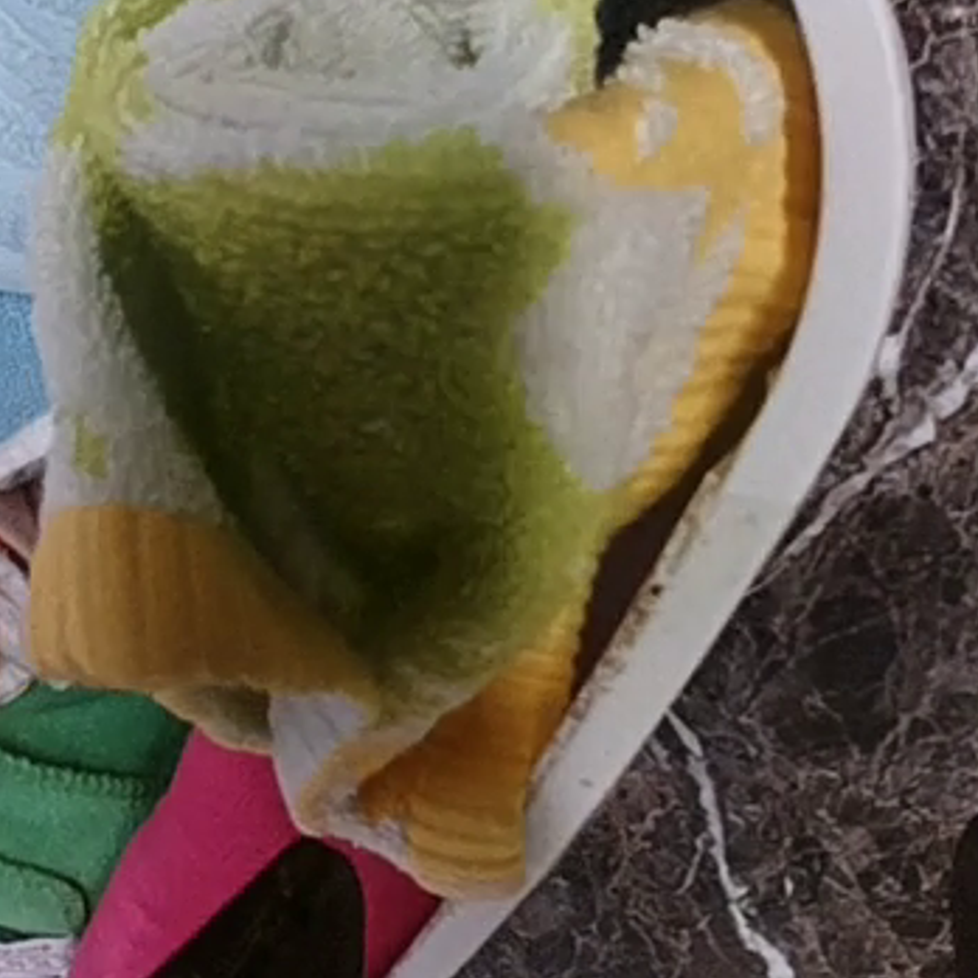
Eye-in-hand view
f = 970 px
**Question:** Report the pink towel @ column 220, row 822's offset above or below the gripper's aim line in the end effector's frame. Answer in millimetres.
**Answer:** down: 66

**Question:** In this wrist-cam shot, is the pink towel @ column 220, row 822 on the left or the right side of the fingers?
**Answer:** left

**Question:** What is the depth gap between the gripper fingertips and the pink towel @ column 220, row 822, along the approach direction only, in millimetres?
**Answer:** 56

